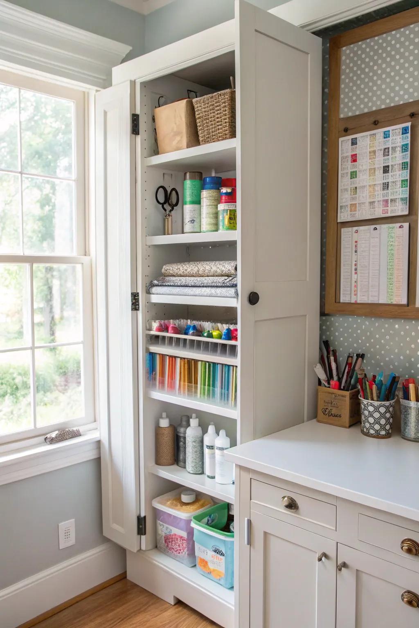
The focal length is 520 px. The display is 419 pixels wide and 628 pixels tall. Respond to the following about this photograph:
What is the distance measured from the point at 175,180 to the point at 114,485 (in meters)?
1.39

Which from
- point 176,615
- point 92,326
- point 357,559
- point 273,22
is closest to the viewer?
point 357,559

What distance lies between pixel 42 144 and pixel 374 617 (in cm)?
211

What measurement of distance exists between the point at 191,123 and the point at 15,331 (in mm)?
1120

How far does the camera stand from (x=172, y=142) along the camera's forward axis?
6.64 feet

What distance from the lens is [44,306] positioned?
2.28 m

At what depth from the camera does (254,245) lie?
5.60ft

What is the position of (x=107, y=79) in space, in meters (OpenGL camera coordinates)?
(-0.46, 1.07, -2.35)

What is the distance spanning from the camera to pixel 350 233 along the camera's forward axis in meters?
1.88

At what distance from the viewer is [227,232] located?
1.79 metres

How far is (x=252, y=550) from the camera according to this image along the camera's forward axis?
1569mm

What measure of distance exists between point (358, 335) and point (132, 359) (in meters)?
0.92

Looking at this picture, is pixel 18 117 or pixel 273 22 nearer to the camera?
pixel 273 22

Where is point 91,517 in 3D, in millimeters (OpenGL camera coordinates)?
(-545, -940, -2381)

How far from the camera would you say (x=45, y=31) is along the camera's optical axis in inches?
82.9

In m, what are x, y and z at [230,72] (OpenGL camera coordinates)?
(0.08, 0.96, -2.05)

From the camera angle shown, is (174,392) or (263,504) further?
(174,392)

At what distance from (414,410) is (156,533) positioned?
1264 mm

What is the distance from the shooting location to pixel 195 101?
190 cm

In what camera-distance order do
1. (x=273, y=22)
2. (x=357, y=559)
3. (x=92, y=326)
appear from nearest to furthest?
(x=357, y=559) < (x=273, y=22) < (x=92, y=326)

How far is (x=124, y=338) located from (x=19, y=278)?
1.67 feet

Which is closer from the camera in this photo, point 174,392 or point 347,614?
point 347,614

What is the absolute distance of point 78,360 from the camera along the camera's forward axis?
2416 millimetres
